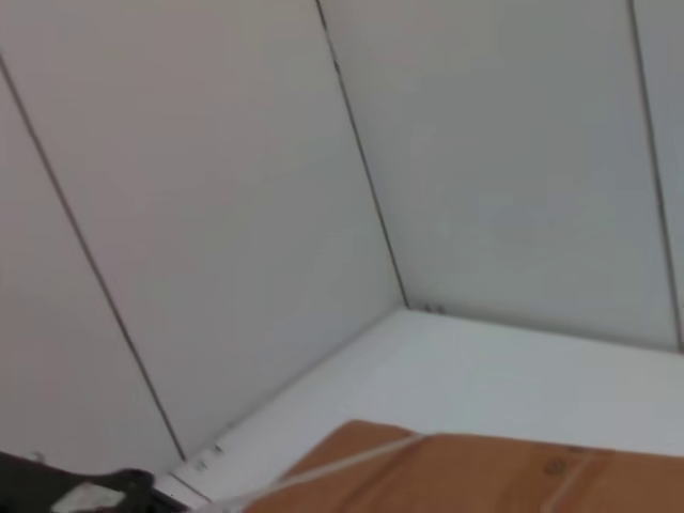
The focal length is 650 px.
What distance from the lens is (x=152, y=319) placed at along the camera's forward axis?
79.7 cm

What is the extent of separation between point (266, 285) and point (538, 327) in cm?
36.3

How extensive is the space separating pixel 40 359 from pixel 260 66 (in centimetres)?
44.8

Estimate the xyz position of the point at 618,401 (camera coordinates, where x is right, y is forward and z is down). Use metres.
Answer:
(0.265, 0.643, 0.141)

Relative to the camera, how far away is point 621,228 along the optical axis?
669 millimetres

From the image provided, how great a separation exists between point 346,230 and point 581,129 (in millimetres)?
396

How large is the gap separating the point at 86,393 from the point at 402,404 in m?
0.369

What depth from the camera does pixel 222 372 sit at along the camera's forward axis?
2.830 feet

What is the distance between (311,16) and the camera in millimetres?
896

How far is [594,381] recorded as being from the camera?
686 mm

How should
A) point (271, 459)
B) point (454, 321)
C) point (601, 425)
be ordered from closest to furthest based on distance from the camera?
1. point (601, 425)
2. point (271, 459)
3. point (454, 321)

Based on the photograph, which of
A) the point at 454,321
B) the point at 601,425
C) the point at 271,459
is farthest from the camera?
the point at 454,321

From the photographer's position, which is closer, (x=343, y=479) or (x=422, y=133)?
(x=343, y=479)

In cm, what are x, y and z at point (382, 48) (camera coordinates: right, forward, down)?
(4.2, 84.0, -27.1)

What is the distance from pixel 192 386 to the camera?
0.839 metres

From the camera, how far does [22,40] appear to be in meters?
0.684

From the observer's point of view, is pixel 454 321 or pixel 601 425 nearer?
pixel 601 425

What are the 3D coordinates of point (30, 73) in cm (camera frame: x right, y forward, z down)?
(-33.7, 69.1, -19.6)

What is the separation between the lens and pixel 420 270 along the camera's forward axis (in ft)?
3.194

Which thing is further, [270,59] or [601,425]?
[270,59]

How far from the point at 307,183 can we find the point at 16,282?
1.274ft

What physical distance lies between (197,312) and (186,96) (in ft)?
0.886

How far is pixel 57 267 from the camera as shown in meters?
0.725
